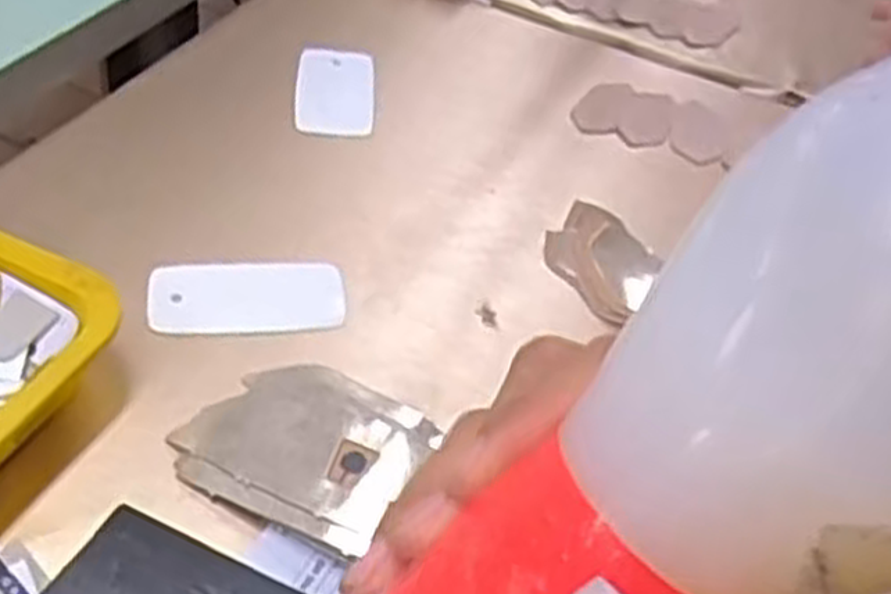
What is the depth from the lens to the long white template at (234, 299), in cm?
57.6
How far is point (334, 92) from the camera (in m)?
0.734
